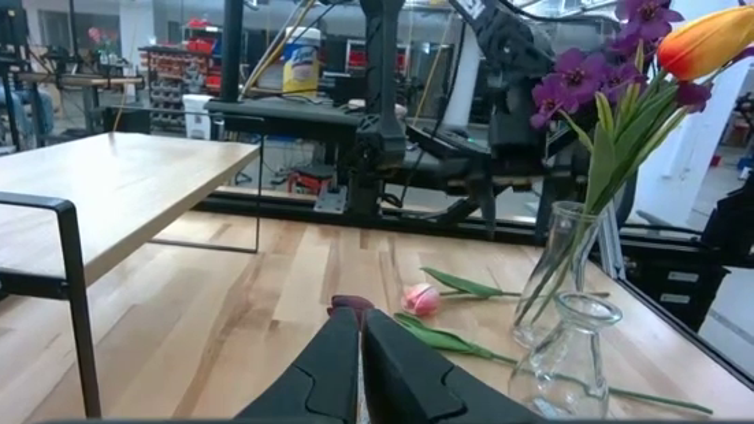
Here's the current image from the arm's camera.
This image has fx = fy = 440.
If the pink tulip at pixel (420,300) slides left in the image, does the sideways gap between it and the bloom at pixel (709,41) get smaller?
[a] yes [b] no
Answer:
b
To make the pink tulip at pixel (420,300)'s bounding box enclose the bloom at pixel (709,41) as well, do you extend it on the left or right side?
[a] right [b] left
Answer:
a
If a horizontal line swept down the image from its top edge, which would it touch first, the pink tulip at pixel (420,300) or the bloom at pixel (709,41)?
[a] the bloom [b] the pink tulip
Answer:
a
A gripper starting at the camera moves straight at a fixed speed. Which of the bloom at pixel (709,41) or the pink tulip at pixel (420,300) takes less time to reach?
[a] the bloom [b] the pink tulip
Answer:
a
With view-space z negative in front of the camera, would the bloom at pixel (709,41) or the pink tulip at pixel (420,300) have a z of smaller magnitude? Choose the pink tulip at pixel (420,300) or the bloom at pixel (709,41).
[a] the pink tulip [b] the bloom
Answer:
b
